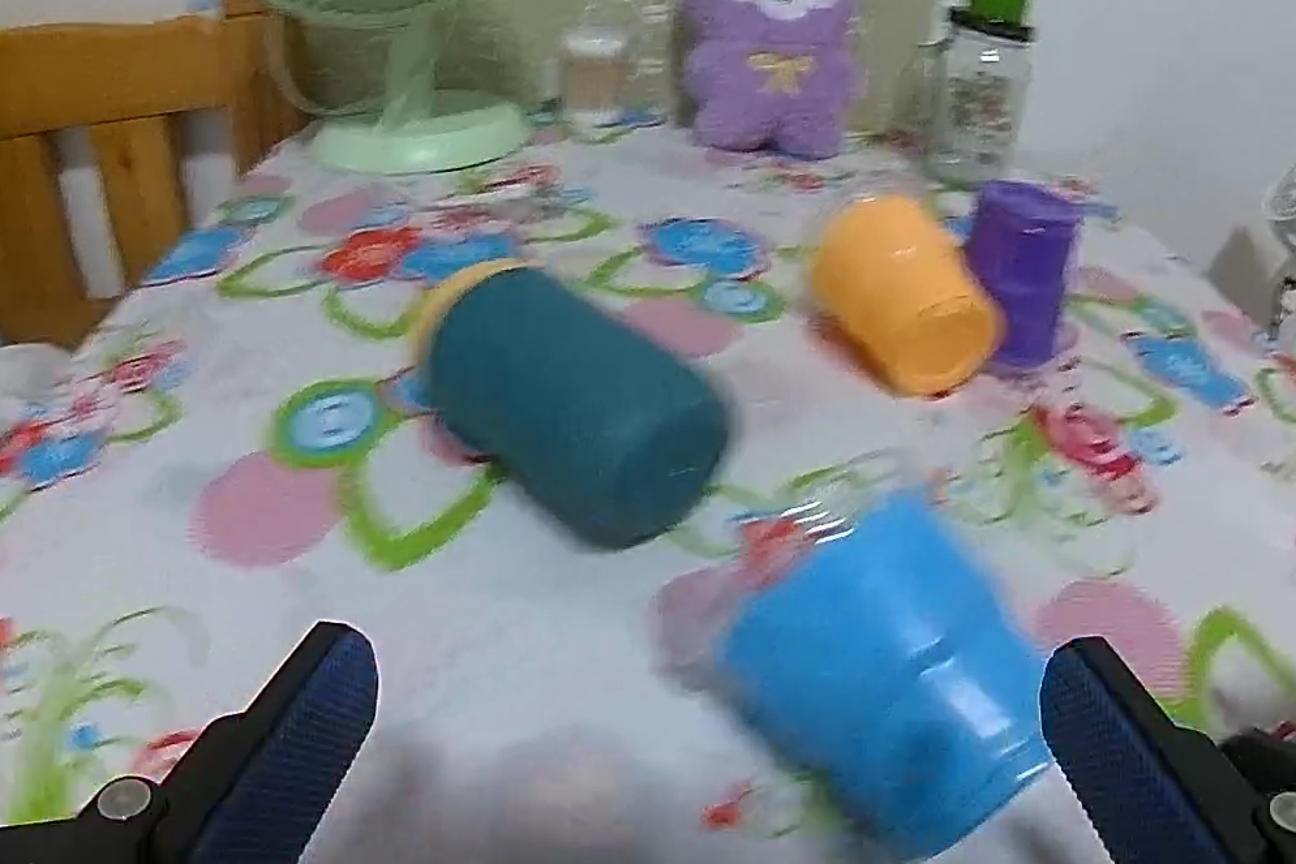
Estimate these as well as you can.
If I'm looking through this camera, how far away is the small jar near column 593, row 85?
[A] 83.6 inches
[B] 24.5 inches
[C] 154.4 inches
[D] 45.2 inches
[B] 24.5 inches

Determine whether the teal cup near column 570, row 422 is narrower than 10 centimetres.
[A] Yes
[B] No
[A] Yes

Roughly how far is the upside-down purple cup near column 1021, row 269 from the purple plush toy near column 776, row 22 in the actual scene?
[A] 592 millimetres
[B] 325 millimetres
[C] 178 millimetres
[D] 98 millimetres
[B] 325 millimetres

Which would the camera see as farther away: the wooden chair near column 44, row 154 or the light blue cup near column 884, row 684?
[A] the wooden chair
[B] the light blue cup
[A] the wooden chair

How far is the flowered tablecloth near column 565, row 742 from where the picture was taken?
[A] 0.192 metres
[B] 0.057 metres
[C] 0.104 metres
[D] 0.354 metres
[A] 0.192 metres

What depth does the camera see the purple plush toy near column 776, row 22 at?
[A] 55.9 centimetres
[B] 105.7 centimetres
[A] 55.9 centimetres

